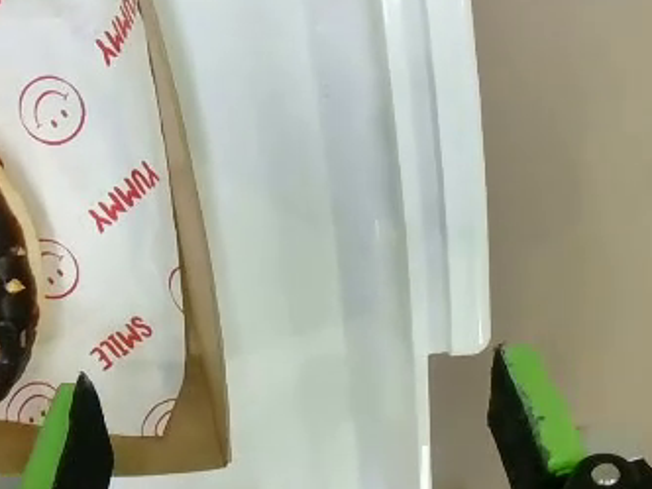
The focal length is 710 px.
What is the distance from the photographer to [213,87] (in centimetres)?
16.5

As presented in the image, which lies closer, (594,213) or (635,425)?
(594,213)

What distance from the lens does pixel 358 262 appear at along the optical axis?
18.4 cm

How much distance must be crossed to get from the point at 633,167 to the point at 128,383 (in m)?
0.154

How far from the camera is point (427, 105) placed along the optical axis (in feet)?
0.499

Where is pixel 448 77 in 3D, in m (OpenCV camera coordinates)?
(0.027, -0.035, 0.147)

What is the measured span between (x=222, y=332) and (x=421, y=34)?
95 millimetres

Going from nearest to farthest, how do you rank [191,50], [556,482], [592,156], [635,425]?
[556,482] < [191,50] < [592,156] < [635,425]

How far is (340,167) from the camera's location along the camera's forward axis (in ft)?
0.571

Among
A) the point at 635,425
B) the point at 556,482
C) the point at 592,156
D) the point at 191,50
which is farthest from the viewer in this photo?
the point at 635,425

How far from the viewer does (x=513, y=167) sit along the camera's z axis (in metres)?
0.183

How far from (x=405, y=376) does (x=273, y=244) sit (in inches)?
1.97

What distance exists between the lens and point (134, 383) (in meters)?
0.197

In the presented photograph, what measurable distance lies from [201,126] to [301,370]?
7.3 cm

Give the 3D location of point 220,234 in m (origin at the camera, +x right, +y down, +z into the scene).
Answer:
(-0.027, -0.002, 0.180)

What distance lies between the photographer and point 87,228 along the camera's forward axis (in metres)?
0.178

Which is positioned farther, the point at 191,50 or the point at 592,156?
the point at 592,156

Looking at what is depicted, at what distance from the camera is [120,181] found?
0.567ft

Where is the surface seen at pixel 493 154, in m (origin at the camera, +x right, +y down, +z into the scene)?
(0.044, -0.023, 0.181)

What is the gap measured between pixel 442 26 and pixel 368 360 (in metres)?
0.094

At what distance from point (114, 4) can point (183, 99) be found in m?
0.028

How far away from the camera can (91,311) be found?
18.8 cm

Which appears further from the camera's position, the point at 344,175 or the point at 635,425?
the point at 635,425
